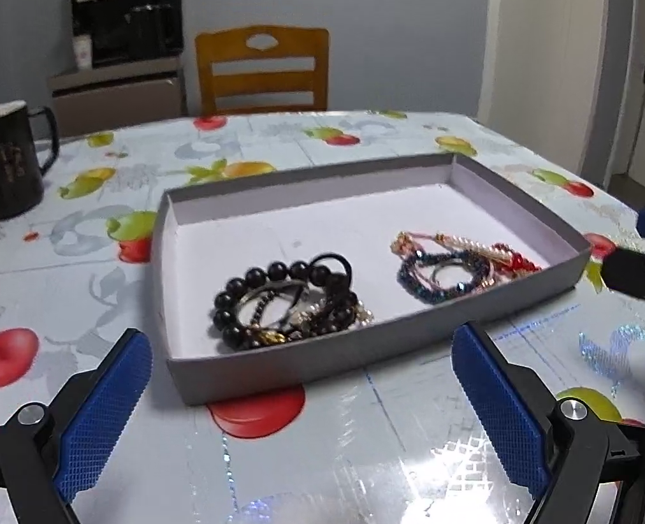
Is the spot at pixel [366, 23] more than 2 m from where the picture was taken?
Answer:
No
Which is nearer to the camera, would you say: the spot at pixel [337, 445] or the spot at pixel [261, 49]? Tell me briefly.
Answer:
It looks like the spot at pixel [337, 445] is nearer.
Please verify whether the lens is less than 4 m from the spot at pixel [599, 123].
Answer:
Yes
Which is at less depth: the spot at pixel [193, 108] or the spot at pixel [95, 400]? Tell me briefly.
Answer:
The spot at pixel [95, 400] sits closer.
